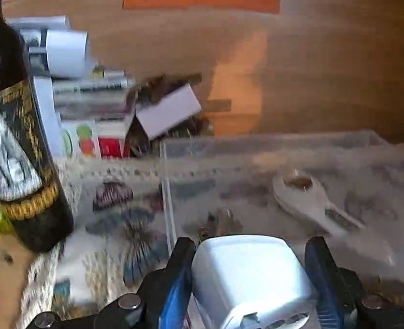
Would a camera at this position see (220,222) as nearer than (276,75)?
Yes

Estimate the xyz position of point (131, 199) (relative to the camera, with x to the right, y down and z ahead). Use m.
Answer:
(-0.076, 0.036, 0.310)

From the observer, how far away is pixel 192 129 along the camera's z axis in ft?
1.218

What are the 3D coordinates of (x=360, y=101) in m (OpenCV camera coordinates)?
(0.259, -0.107, 0.435)

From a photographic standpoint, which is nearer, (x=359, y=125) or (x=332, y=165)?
(x=332, y=165)

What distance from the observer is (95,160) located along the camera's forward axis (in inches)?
11.85

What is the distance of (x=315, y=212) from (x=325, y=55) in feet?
0.821

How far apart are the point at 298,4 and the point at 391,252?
1.082 ft

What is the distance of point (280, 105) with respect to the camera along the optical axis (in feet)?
1.394

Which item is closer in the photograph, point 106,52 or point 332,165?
point 106,52

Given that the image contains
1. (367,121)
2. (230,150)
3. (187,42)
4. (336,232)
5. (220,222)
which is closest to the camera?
(336,232)

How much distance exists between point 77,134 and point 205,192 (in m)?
0.154

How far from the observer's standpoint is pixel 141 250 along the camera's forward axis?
0.839 feet

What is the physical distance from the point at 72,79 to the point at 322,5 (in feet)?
1.097

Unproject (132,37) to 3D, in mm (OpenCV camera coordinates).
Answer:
(-93, -160, 350)

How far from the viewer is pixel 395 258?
221 mm

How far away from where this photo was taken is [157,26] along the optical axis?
347mm

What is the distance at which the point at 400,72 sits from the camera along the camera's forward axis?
41.1cm

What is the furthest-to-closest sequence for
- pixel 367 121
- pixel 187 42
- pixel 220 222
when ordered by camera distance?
pixel 367 121, pixel 187 42, pixel 220 222

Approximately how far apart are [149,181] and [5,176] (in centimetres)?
15.8

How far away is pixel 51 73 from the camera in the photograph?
0.854 ft

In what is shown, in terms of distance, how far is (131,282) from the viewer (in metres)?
0.229

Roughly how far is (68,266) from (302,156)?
1.030 feet
